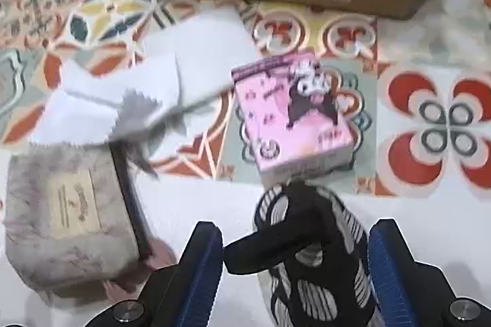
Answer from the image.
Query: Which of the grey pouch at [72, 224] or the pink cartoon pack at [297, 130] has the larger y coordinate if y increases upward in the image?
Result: the pink cartoon pack
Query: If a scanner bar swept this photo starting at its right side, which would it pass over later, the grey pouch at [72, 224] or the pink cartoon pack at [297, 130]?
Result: the grey pouch
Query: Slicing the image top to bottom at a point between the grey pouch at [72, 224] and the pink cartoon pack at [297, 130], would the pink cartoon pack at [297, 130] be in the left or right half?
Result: right
